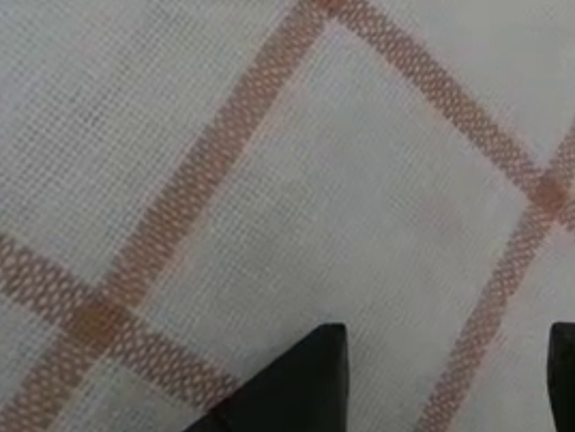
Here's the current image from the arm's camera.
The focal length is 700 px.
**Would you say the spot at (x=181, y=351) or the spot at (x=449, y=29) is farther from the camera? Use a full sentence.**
From the camera's viewpoint, the farther of the spot at (x=181, y=351) and the spot at (x=449, y=29) is the spot at (x=449, y=29).

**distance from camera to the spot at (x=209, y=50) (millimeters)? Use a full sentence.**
The estimated depth of the spot at (x=209, y=50) from the camera is 120 millimetres.

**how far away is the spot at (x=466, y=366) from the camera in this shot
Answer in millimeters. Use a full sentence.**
The estimated depth of the spot at (x=466, y=366) from the camera is 127 millimetres.

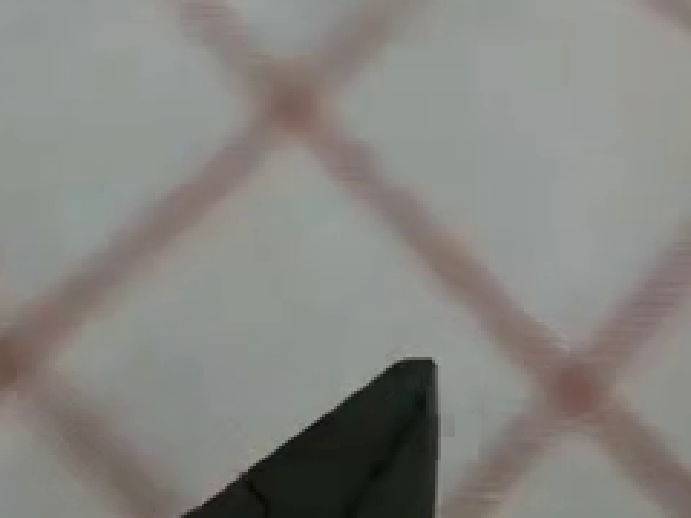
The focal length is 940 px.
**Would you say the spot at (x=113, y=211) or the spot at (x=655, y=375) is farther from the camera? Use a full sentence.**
From the camera's viewpoint, the farther of the spot at (x=113, y=211) and the spot at (x=655, y=375) is the spot at (x=113, y=211).

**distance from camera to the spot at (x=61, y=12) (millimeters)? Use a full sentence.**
The estimated depth of the spot at (x=61, y=12) from the camera is 187 millimetres.

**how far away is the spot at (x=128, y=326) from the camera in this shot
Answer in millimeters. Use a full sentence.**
The estimated depth of the spot at (x=128, y=326) from the camera is 168 millimetres.

